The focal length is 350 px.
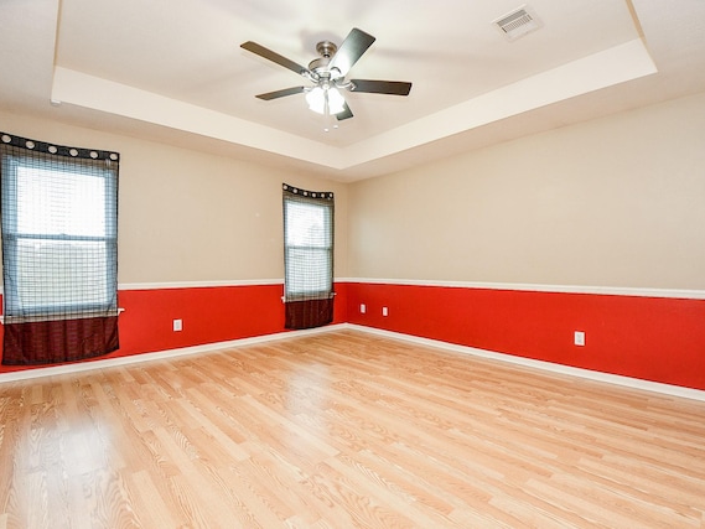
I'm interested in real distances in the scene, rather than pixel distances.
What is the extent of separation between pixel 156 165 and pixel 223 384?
8.29ft

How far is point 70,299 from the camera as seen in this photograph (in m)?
3.42

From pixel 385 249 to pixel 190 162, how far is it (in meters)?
2.74

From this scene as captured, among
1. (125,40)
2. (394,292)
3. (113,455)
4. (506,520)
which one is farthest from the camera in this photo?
(394,292)

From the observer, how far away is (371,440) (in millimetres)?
2091

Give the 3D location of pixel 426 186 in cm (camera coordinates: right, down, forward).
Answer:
(99, -103, 455)

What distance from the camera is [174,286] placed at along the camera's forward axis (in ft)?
13.3

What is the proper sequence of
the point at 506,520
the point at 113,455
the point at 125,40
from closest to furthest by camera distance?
the point at 506,520 → the point at 113,455 → the point at 125,40

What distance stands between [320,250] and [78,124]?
3.03 meters

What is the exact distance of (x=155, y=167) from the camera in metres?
3.95

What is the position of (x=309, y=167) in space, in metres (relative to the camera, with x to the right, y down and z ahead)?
(-0.59, -1.33, 4.83)

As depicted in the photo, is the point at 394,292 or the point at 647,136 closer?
the point at 647,136

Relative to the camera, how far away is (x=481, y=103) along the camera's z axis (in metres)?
3.29

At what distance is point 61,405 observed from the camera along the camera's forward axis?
8.82ft

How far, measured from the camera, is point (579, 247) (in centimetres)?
320

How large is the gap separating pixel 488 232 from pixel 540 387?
5.68 ft

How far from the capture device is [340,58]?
2.25 m

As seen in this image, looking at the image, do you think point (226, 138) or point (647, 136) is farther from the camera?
point (226, 138)

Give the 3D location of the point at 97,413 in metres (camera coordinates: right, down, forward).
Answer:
(-1.79, 1.04, 2.54)

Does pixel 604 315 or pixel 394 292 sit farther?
pixel 394 292

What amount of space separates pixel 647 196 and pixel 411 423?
8.86 ft

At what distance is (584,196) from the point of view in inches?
125

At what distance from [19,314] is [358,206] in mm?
4070
